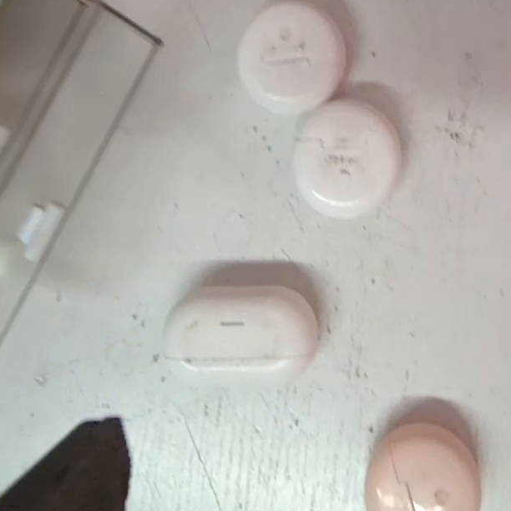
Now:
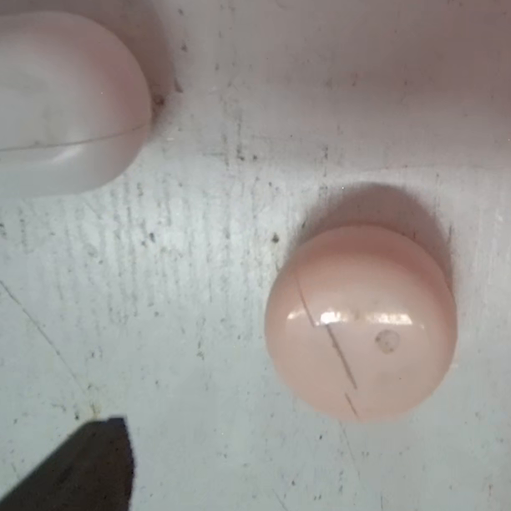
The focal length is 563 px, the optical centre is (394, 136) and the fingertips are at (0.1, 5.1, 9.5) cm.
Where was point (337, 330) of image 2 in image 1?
[412, 485]
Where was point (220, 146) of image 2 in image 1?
[347, 366]
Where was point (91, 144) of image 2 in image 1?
[292, 359]
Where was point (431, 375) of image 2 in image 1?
out of view
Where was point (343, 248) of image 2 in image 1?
[416, 434]
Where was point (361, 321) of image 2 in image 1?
[426, 481]
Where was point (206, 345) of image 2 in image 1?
[317, 504]
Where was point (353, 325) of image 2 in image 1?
[422, 483]
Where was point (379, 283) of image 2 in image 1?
[438, 458]
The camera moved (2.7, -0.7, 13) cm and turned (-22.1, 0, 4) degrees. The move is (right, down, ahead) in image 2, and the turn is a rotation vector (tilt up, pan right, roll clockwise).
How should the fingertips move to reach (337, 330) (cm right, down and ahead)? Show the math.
Match in image 1: (412, 485)
Lens distortion: small, but non-square pixels can throw off triangulation
Estimated depth ≈ 13.8 cm
Right of the camera ≈ -1.4 cm
Down from the camera ≈ 4.4 cm
Offset = (right, down, depth) - fingertips = (-1.4, 4.4, 13.8) - (0.1, 5.1, 9.5) = (-1.5, -0.7, 4.3) cm
If I closed now, would that point be between the fingertips? no
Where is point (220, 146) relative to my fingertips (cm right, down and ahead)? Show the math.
Match in image 1: (347, 366)
Lens distortion: small
Corrected for the turn = (347, 366) rotated by (22.1, 0, -4) degrees = (358, 140)
Disparity in x = 358 - 220 = 138 px
Pixels from centre = 358 - 394 = -36 px
Depth = (focal length * move right - pixels from centre * move ahead) / disparity = (563 * 2.7 - (-36) * 13) / 138 = (1520.1 - (-468)) / 138 = 1988.1 / 138 = 14.4 cm
Right of the camera = (x - centre x) * depth / focal length = (220 - 394) * 14.4 / 563 = -4.5 cm
Down from the camera = (y - centre y) * depth / focal length = (146 - 136) * 14.4 / 563 = 0.3 cm
Offset = (right, down, depth) - fingertips = (-4.5, 0.3, 14.4) - (0.1, 5.1, 9.5) = (-4.6, -4.8, 4.9) cm
If I closed now, would that point be between the fingertips? no
